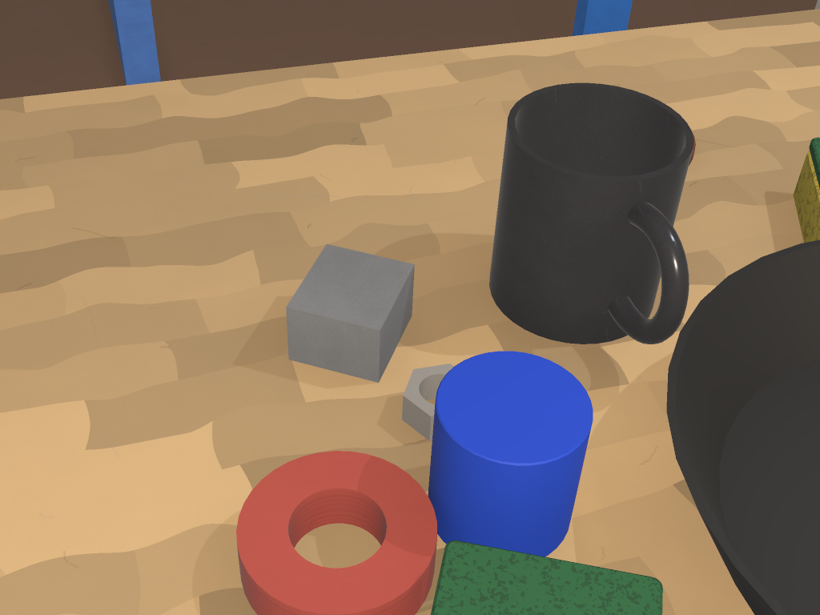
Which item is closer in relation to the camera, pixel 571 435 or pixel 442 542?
pixel 571 435

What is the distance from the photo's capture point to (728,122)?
58.3cm

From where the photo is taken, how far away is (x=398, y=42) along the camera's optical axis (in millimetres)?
2528

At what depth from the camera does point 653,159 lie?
1.456 feet

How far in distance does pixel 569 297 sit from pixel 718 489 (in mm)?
96

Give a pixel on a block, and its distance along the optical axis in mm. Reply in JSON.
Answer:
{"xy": [350, 312], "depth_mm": 407}

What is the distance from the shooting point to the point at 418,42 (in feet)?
8.30

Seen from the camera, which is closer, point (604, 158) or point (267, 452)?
point (267, 452)

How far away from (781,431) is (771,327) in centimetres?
4.3

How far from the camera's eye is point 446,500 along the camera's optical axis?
0.35 metres

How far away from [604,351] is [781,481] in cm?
9.0

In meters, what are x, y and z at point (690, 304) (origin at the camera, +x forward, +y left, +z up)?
(0.463, -0.124, 0.001)

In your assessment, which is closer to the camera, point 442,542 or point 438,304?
point 442,542

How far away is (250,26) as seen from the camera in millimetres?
2558

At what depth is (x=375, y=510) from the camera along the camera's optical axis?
35.2cm

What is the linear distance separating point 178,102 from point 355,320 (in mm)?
234

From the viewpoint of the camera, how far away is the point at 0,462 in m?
0.38

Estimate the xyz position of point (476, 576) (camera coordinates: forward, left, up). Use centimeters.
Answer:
(31.3, -2.0, -8.0)
